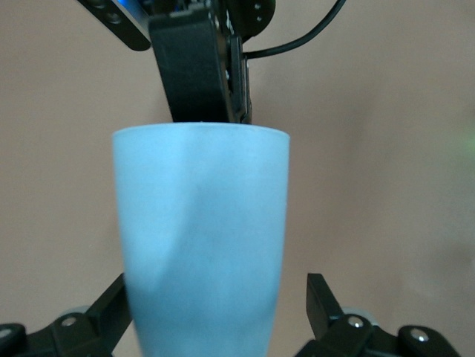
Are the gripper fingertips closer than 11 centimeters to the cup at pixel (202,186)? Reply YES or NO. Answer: YES
